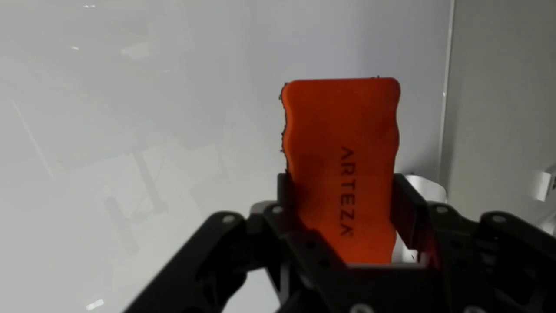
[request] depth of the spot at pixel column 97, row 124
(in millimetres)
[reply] The camera is 231mm from the spot at pixel column 97, row 124.
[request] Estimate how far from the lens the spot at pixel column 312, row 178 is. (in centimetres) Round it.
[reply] 15cm from the camera.
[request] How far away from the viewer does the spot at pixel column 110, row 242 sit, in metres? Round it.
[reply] The camera is 0.27m from the spot at pixel column 110, row 242.
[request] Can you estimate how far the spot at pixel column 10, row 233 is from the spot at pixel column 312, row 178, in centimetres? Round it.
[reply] Somewhere around 23cm.
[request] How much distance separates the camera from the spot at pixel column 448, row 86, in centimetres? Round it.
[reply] Roughly 42cm.
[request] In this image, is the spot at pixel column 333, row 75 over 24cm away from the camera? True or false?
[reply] True.
